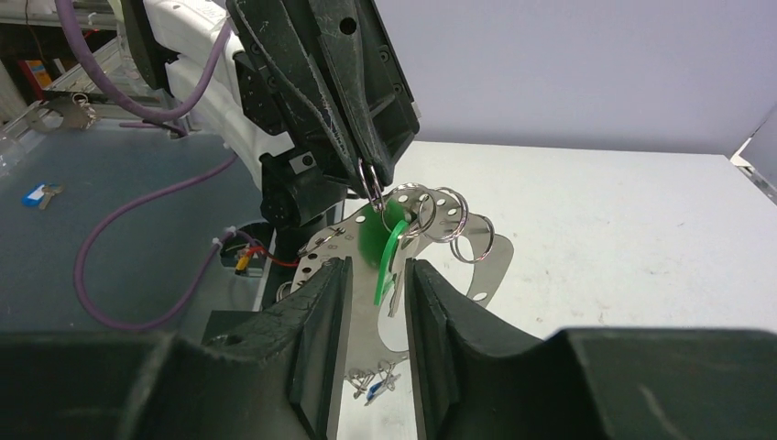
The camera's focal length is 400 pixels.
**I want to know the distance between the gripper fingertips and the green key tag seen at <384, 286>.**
1.4 cm

